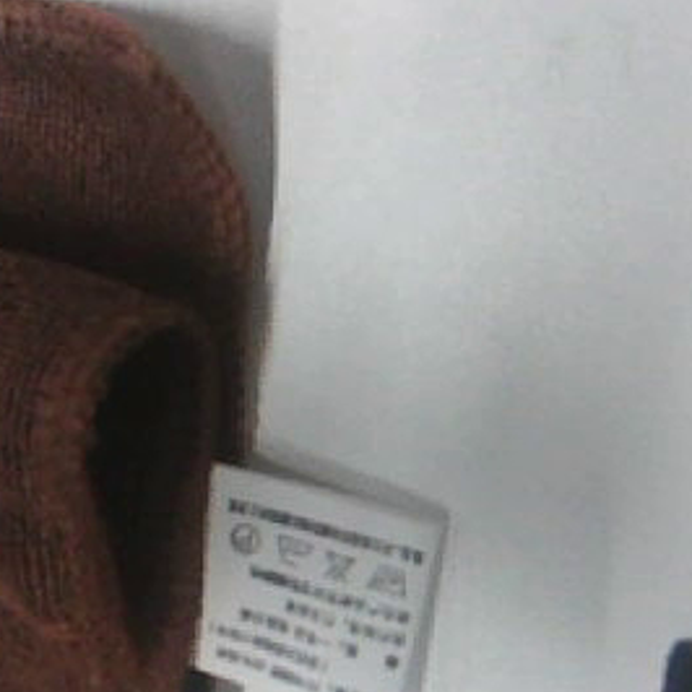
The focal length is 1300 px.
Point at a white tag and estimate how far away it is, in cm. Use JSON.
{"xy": [318, 573], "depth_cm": 13.9}
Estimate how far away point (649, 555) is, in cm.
12.4
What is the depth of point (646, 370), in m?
0.122
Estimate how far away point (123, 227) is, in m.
0.143
